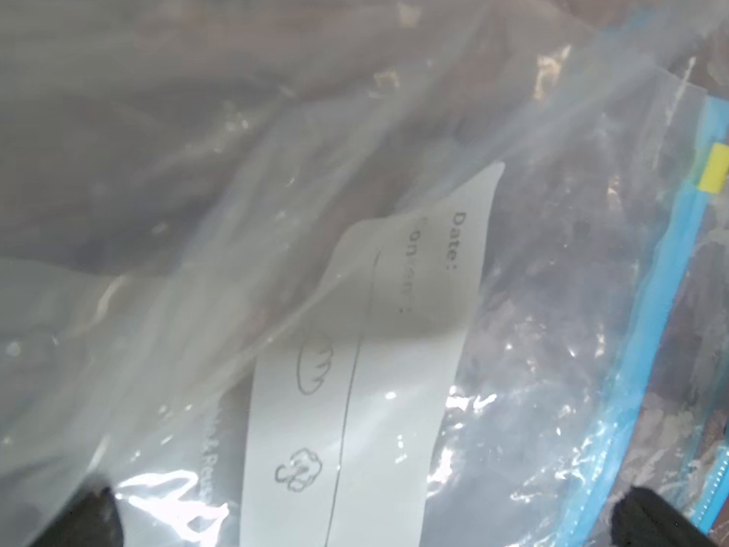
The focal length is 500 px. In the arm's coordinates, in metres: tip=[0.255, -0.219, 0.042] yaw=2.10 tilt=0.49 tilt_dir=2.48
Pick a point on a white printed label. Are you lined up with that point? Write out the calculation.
White printed label: pixel (353, 382)
Going straight down, the gripper lands at: (319, 430)
Offset right in the picture ≈ 0.009 m
Offset up in the picture ≈ 0.010 m
Picture right, in the arm's axes = (cos(yaw), sin(yaw)) = (cos(2.10), sin(2.10)) = (-0.505, 0.863)
Picture up, in the arm's axes = (-sin(yaw), cos(yaw)) = (-0.863, -0.505)
Move = offset right × picture right + offset up × picture up = 0.009 × (-0.505, 0.863) + 0.010 × (-0.863, -0.505) = (-0.013, 0.003) m
New position = tip + move = (0.255, -0.219) + (-0.013, 0.003) = (0.242, -0.216) m
Length of the move = √((-0.013)² + 0.003²) = 0.013 m
Lined up (within 0.02 m)? 0.013 < 0.02, so yes
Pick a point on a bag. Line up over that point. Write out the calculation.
Bag: pixel (205, 132)
Going straight down, the gripper lands at: (319, 430)
Offset right in the picture ≈ -0.019 m
Offset up in the picture ≈ 0.066 m
Picture right, in the arm's axes = (cos(yaw), sin(yaw)) = (cos(2.10), sin(2.10)) = (-0.505, 0.863)
Picture up, in the arm's axes = (-sin(yaw), cos(yaw)) = (-0.863, -0.505)
Move = offset right × picture right + offset up × picture up = -0.019 × (-0.505, 0.863) + 0.066 × (-0.863, -0.505) = (-0.047, -0.050) m
New position = tip + move = (0.255, -0.219) + (-0.047, -0.050) = (0.208, -0.269) m
Length of the move = √((-0.047)² + (-0.050)²) = 0.069 m
Lined up to begin with (within 0.02 m)? 0.069 ≥ 0.02, so no
